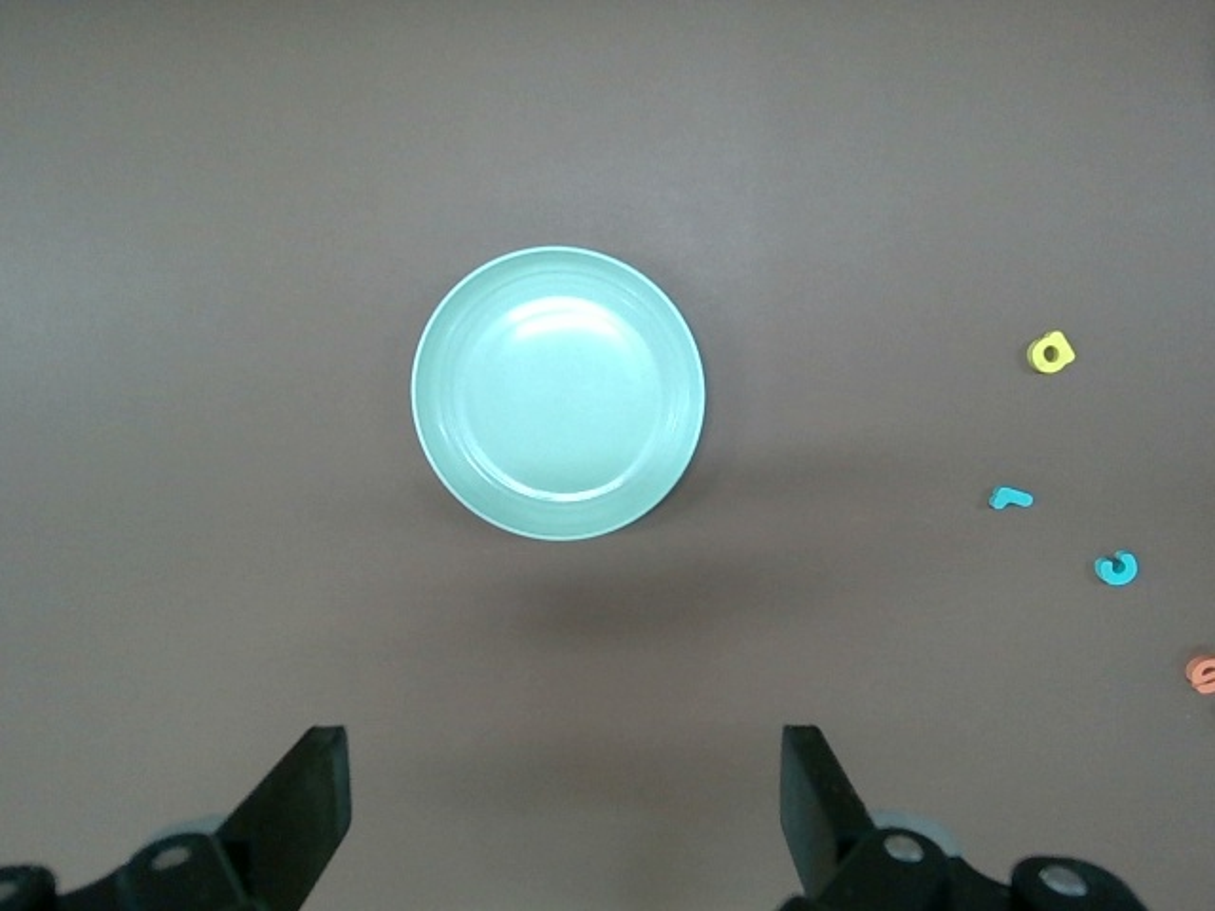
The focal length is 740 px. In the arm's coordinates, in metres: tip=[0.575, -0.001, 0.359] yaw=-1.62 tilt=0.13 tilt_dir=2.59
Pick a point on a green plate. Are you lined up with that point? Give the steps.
Green plate: at (559, 378)
Spot straight below the gripper: (629, 451)
Offset right in the image ≈ -0.049 m
Offset up in the image ≈ 0.051 m
Image right, in the arm's axes = (cos(yaw), sin(yaw)) = (cos(-1.62), sin(-1.62)) = (-0.049, -0.999)
Image up, in the arm's axes = (-sin(yaw), cos(yaw)) = (0.999, -0.049)
Move = offset right × image right + offset up × image up = -0.049 × (-0.049, -0.999) + 0.051 × (0.999, -0.049) = (0.053, 0.046) m
Goal = tip + move = (0.575, -0.001) + (0.053, 0.046) = (0.628, 0.045) m
Length of the move = √(0.053² + 0.046²) = 0.070 m
Lined up (within 0.02 m)? 0.070 ≥ 0.02, so no
